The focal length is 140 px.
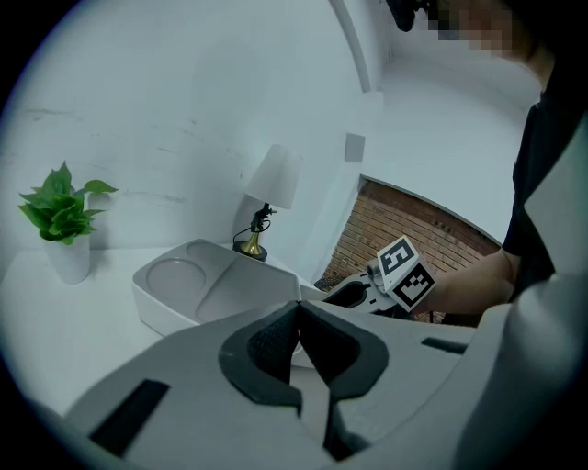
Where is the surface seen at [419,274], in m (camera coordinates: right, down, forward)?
(0.164, 0.054, 0.143)

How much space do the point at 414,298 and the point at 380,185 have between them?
125.8 centimetres

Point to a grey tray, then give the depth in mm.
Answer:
[212, 288], 186 mm

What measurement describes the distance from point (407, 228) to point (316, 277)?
94.3 cm

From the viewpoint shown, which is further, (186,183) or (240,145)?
(240,145)

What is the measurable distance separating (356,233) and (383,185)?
0.510 metres

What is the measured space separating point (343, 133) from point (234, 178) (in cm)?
89.5

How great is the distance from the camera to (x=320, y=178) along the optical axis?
0.884 m

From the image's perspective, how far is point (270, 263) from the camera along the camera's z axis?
1.683 ft

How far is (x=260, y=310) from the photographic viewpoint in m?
0.085

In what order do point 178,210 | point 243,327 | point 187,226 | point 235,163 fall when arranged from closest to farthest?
1. point 243,327
2. point 178,210
3. point 187,226
4. point 235,163

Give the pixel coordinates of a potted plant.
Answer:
(60, 216)

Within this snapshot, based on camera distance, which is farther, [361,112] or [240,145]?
[361,112]

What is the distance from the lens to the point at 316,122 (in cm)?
60.1

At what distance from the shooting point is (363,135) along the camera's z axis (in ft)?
2.756

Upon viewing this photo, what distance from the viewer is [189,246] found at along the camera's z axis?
0.822 feet

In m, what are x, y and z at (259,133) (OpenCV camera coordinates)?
(-0.123, -0.351, 0.413)

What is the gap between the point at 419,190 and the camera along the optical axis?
2.710ft

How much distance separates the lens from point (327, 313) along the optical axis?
0.083m
